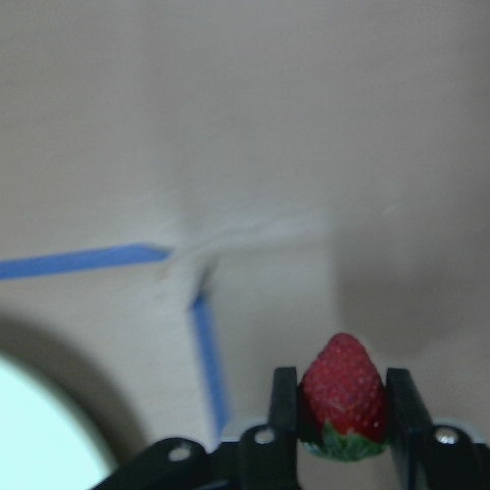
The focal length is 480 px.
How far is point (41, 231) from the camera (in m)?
0.216
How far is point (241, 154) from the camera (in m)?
0.201
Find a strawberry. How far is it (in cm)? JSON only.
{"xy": [344, 395], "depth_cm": 13.5}
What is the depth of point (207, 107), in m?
0.200
